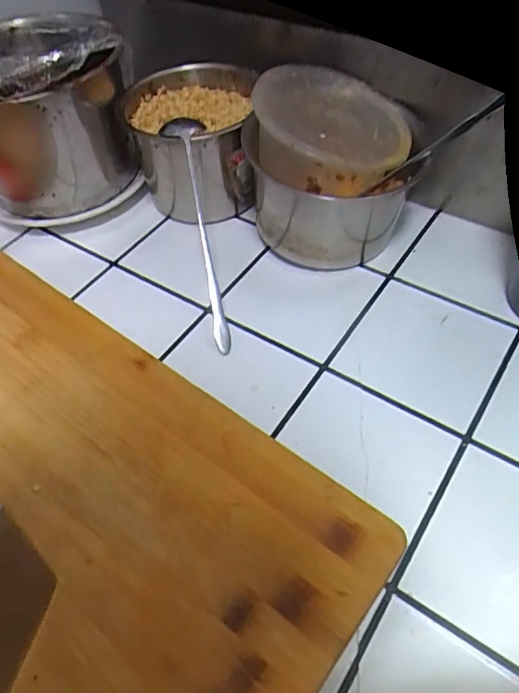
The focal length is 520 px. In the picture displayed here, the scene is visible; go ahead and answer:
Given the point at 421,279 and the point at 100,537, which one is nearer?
the point at 100,537

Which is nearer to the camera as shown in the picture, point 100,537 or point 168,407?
point 100,537

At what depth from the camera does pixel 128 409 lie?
0.317 m

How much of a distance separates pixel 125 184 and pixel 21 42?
7.32 inches

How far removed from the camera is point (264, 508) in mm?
275

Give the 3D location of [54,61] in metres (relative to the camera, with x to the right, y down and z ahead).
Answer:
(-0.154, -0.215, 0.393)

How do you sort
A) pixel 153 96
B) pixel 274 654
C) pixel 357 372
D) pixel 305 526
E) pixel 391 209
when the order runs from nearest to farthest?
1. pixel 274 654
2. pixel 305 526
3. pixel 357 372
4. pixel 391 209
5. pixel 153 96

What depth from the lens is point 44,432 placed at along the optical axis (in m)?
0.314

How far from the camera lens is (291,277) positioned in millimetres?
406

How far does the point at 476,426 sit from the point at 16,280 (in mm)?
338

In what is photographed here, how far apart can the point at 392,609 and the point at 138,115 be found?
1.310ft

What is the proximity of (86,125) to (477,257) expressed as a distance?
333 millimetres

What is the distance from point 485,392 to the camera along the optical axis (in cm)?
33.1

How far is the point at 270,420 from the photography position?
0.332 metres

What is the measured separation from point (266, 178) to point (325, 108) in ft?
0.213

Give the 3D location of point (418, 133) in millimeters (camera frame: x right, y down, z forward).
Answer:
(119, -160, 392)

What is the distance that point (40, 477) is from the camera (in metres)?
0.294

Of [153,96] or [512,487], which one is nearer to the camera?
[512,487]

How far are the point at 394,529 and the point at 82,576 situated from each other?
6.26 inches

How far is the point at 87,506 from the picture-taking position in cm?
28.2

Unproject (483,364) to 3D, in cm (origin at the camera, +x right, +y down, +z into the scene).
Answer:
(14.8, 1.2, 34.5)

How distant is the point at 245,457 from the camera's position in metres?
0.294

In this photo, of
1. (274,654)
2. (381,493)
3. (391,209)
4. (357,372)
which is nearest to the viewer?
(274,654)
